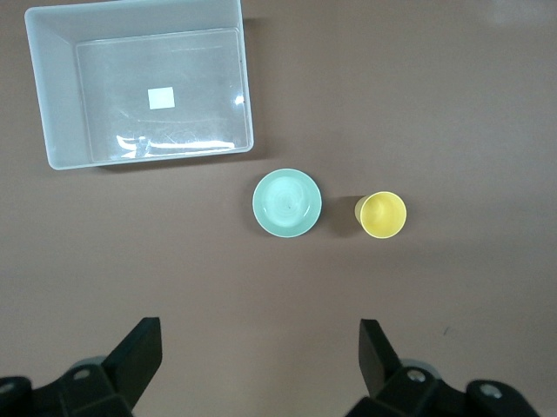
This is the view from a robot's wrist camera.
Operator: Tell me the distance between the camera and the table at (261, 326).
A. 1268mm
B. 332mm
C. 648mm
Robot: C
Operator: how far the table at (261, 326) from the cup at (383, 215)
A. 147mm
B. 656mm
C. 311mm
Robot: C
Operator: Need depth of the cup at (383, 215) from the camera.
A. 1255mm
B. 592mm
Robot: B
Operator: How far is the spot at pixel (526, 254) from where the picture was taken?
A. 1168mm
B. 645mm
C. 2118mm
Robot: B
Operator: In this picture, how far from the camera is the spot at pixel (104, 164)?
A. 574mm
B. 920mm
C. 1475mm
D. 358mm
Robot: A
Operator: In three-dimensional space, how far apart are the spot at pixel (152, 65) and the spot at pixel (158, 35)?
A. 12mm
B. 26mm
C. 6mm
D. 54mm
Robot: D
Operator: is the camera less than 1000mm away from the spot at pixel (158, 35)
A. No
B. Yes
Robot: B
